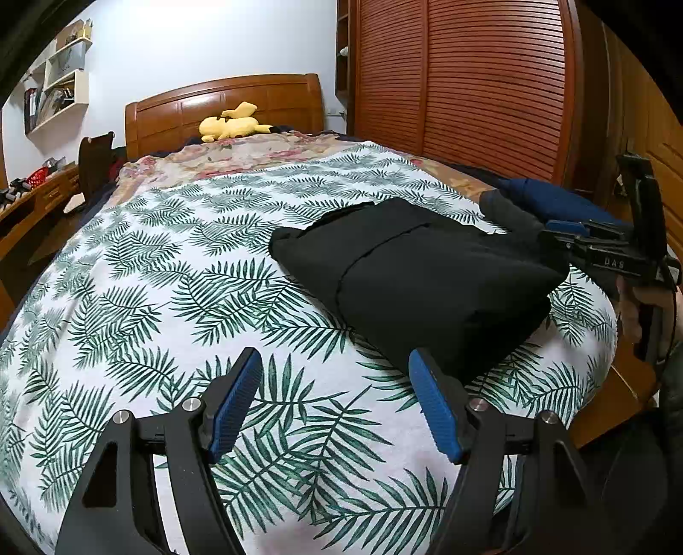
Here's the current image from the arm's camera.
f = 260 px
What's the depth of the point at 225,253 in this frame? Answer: roughly 400 millimetres
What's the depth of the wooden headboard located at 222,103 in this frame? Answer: roughly 1280 millimetres
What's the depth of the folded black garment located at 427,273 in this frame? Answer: roughly 197 millimetres
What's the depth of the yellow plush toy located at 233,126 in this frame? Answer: roughly 1271 millimetres
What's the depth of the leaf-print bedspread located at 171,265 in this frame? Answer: roughly 377 millimetres
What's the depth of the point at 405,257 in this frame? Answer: roughly 221 millimetres
